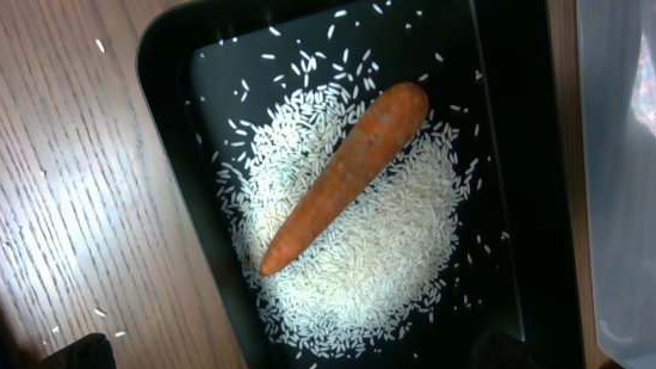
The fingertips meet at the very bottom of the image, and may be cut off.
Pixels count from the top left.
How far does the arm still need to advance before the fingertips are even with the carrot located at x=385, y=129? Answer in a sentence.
Along the gripper's pointing direction, the carrot located at x=385, y=129 lies ahead of the fingertips by 4.8 in.
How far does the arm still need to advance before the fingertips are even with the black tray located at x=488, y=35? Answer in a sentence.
Along the gripper's pointing direction, the black tray located at x=488, y=35 lies ahead of the fingertips by 6.4 in.
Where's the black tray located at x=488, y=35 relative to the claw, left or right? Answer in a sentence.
In this image, the black tray located at x=488, y=35 sits on the gripper's right.
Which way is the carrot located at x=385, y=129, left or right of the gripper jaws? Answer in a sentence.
Horizontally, the carrot located at x=385, y=129 is offset from the gripper to the right.
